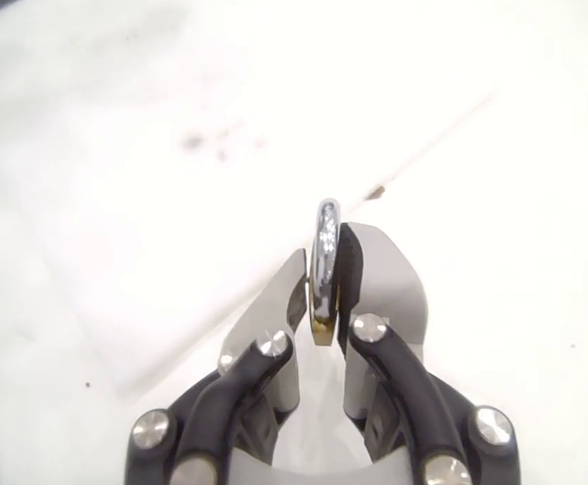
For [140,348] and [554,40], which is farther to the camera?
[554,40]

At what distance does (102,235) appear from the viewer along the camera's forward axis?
0.219 metres

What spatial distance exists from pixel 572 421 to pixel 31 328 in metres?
0.285

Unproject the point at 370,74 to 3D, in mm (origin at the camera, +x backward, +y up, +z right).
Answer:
(-254, 128, 59)

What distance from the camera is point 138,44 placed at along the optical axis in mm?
308

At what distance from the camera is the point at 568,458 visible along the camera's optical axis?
0.129 meters

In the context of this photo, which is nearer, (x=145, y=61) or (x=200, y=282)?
(x=200, y=282)

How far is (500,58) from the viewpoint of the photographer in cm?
24.1

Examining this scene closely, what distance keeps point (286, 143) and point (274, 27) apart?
136 millimetres

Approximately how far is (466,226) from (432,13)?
20.7 cm

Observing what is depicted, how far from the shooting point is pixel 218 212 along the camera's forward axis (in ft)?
0.704

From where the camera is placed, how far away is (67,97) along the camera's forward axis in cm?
28.5

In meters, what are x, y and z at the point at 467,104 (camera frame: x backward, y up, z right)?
(-0.226, 0.098, 0.123)

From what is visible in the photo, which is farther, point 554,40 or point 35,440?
point 554,40

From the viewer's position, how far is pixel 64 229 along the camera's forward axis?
8.82 inches

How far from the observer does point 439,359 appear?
0.158 meters

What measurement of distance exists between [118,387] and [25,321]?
7.3cm

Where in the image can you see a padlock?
(326, 279)
